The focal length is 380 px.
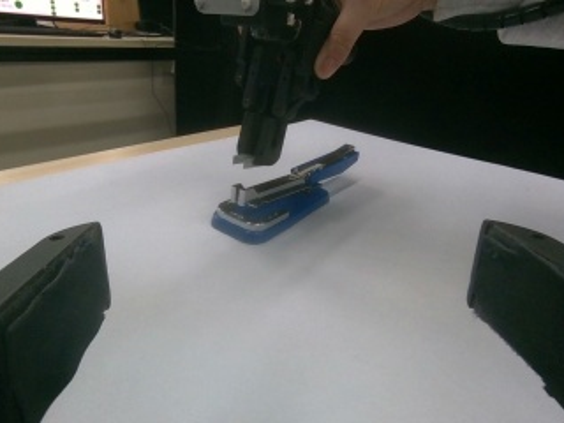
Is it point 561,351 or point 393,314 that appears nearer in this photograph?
point 561,351

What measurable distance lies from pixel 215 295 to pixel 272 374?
0.233 ft

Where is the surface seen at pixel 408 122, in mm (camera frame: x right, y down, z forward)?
(290, -207, 915)

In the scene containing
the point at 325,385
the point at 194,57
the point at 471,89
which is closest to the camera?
the point at 325,385

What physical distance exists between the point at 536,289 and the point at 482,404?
160 millimetres

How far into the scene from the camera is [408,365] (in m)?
0.221

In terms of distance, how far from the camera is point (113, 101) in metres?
1.618

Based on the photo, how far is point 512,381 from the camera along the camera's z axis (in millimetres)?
222

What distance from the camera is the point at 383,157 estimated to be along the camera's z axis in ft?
1.935

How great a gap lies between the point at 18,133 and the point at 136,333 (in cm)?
151.3

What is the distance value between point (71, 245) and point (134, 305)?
0.175 meters

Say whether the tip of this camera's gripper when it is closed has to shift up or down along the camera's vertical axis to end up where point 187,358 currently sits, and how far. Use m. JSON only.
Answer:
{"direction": "down", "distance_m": 0.072}

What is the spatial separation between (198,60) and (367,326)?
62.31 inches

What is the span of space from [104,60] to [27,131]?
0.415 m

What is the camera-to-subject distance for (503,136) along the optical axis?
0.818 m

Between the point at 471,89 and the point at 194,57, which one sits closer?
the point at 471,89

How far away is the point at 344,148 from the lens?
461mm

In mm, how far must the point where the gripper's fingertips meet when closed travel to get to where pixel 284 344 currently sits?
129

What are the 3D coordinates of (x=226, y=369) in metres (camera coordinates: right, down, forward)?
(-0.030, 0.084, 0.201)

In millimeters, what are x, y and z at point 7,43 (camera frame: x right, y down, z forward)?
(-906, -557, 1181)

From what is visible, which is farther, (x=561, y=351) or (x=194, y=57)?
(x=194, y=57)

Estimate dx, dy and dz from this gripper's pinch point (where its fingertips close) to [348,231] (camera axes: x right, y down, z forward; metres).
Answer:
(0.060, 0.011, 0.245)

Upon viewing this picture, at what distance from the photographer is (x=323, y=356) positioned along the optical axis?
218 millimetres

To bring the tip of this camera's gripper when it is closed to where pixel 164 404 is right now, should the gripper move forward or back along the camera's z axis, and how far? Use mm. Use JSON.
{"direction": "forward", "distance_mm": 63}

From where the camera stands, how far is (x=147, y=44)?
1.558 m

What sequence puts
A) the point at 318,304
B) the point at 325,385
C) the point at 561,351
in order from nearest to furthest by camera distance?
the point at 561,351
the point at 325,385
the point at 318,304

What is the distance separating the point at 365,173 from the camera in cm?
51.3
